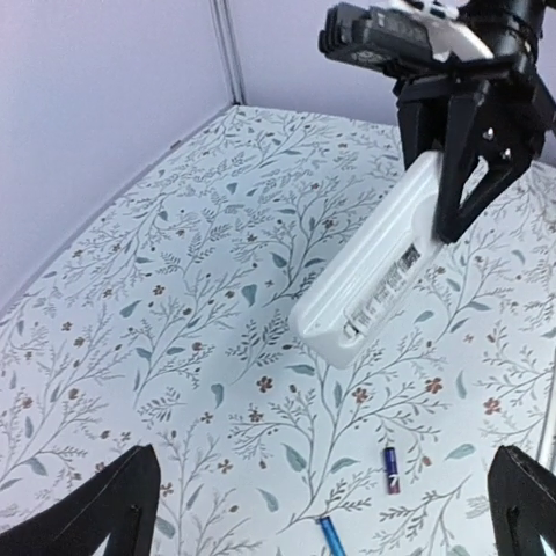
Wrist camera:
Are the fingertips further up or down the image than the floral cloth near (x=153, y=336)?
down
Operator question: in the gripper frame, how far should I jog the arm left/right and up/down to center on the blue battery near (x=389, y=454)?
58 millimetres to the right, 196 millimetres down
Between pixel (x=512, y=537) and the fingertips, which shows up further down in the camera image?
pixel (x=512, y=537)
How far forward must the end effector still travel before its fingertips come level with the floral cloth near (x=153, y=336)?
298 millimetres
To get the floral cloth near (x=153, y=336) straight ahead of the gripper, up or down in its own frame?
down
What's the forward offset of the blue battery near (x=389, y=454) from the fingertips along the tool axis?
164 millimetres
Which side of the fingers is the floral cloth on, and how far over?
201 millimetres to the left
